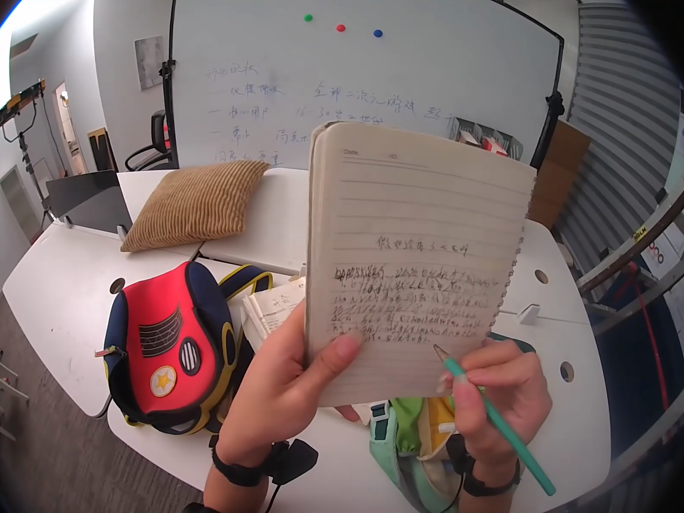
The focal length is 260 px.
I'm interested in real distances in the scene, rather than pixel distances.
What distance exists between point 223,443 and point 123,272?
26.04 inches

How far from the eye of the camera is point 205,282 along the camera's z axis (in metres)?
0.452

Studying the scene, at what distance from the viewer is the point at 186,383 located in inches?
12.83

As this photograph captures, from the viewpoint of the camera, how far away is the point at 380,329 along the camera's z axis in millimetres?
175

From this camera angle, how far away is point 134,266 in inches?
22.33

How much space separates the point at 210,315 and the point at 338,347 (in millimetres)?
289

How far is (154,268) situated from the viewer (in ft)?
1.903

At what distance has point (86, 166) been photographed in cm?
193.8

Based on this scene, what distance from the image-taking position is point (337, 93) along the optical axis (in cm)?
74.2

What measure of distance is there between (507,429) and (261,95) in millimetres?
1015

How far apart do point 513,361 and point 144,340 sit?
1.799ft

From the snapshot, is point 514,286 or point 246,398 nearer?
point 246,398

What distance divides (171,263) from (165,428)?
457 mm

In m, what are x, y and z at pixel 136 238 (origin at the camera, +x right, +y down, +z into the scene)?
(-0.571, -0.058, 0.565)

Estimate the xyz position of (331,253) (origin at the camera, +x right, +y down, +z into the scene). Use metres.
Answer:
(-0.006, -0.002, 0.138)

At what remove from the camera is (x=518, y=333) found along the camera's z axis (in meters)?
0.480

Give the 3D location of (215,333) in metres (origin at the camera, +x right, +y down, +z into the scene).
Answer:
(-0.188, 0.115, 0.348)

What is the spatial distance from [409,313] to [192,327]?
34.3 centimetres

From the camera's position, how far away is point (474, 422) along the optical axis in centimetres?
12.5
